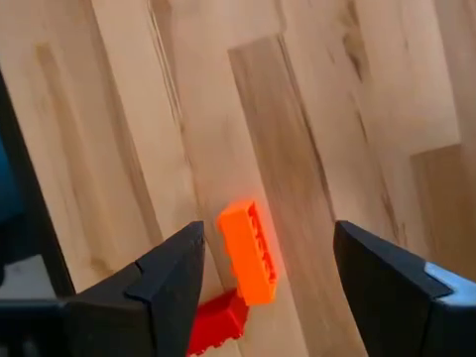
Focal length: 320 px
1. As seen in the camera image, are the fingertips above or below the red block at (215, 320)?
above
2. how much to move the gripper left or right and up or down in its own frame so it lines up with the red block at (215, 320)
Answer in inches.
left: 1.2 in, down: 4.5 in
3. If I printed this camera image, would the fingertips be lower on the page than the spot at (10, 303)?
no
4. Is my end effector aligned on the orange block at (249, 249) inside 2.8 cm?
no
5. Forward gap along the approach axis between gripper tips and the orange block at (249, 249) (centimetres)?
8.5 cm
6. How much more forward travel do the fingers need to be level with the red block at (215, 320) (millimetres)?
77 mm
